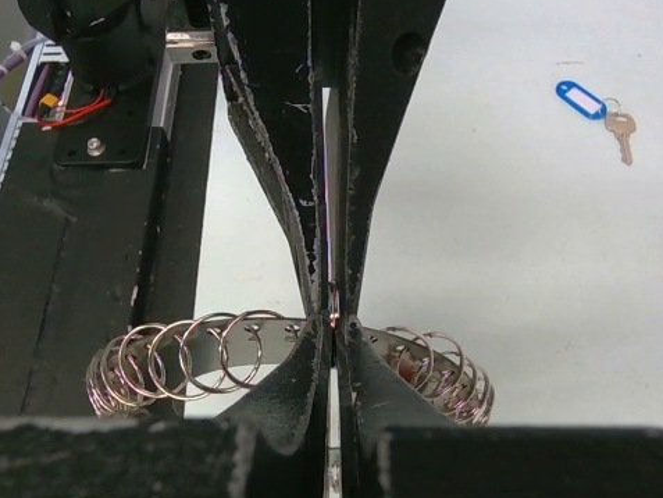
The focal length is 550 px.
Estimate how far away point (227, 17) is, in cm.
10.7
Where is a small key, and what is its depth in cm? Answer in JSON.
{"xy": [619, 121], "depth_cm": 45.2}
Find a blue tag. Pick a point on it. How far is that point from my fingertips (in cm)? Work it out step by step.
Where the fingertips would meet: at (335, 325), depth ≈ 14.9 cm
Blue tag: at (570, 92), depth ≈ 46.5 cm
Ahead = object depth - fingertip depth = 46.5 - 14.9 = 31.6 cm
Right of the fingertips ≈ 20.0 cm
Down from the fingertips ≈ -16.4 cm
Straight-line distance = √(ahead² + right² + down²) = √(31.6² + 20.0² + (-16.4)²) = 40.8 cm
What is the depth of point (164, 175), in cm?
43.3
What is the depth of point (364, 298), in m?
0.380
